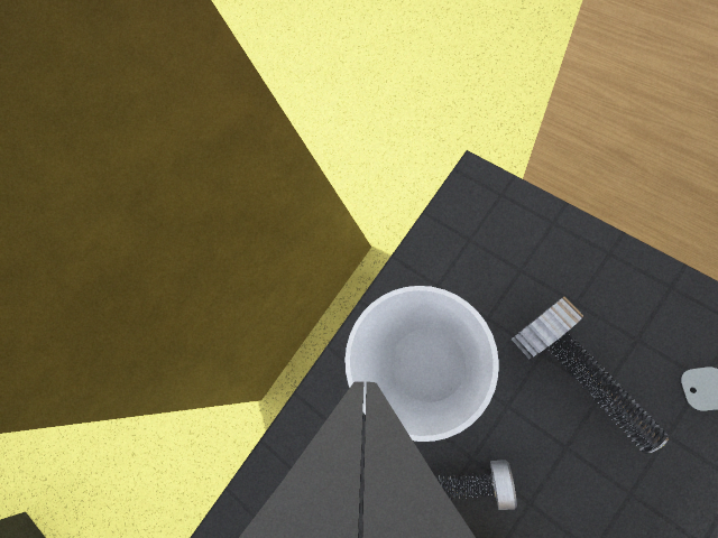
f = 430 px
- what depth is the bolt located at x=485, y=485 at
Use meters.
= 0.293
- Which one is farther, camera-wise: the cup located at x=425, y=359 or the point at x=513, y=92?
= point at x=513, y=92
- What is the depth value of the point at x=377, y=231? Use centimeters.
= 136.8
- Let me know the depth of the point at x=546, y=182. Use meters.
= 0.828
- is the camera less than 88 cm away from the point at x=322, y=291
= No
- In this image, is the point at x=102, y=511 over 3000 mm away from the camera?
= No
